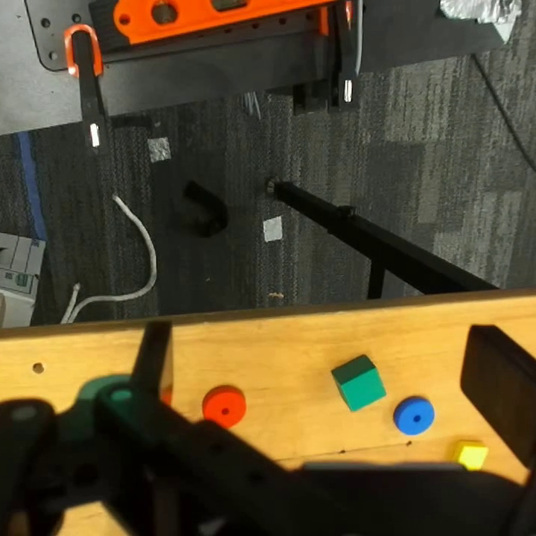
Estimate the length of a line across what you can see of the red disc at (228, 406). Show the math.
Physical span ~ 3.7 cm
Edges: (205, 396), (244, 413)
Span in pixels = sqrt((244 - 205)**2 + (413 - 396)**2) = 43 px
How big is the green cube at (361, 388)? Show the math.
Physical span ~ 4.0 cm
Edges: (349, 361), (369, 404)
Span in pixels = sqrt((369 - 349)**2 + (404 - 361)**2) = 47 px
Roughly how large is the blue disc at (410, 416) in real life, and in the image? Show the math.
Physical span ~ 3.8 cm
Edges: (395, 425), (432, 406)
Span in pixels = sqrt((432 - 395)**2 + (425 - 406)**2) = 42 px
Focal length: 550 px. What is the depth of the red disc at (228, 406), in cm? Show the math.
Depth = focal length * physical span / span in pixels = 550 * 3.7 / 43 = 47.3 cm
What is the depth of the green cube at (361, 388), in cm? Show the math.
Depth = focal length * physical span / span in pixels = 550 * 4.0 / 47 = 46.8 cm
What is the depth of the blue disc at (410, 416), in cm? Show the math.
Depth = focal length * physical span / span in pixels = 550 * 3.8 / 42 = 49.8 cm
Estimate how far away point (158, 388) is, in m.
0.125
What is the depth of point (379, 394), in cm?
46.5
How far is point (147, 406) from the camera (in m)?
0.111
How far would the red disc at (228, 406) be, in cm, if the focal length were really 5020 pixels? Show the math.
Depth = focal length * physical span / span in pixels = 5020 * 3.7 / 43 = 432.0 cm
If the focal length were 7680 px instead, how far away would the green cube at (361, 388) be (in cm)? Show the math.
Depth = focal length * physical span / span in pixels = 7680 * 4.0 / 47 = 653.6 cm
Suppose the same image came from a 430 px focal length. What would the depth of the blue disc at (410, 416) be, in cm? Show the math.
Depth = focal length * physical span / span in pixels = 430 * 3.8 / 42 = 38.9 cm
